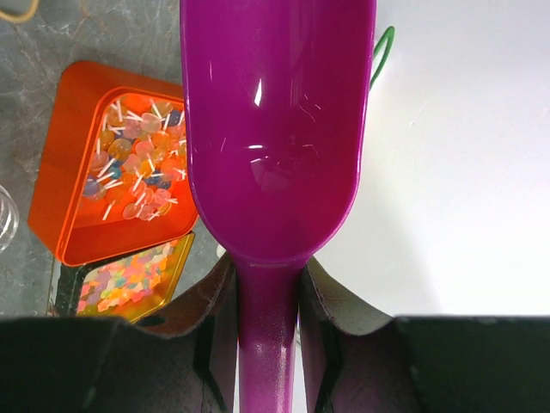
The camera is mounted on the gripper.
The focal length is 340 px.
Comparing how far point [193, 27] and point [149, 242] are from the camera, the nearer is point [193, 27].
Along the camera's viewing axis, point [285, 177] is 0.11 m out.
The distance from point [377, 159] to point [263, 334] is 0.53 m.
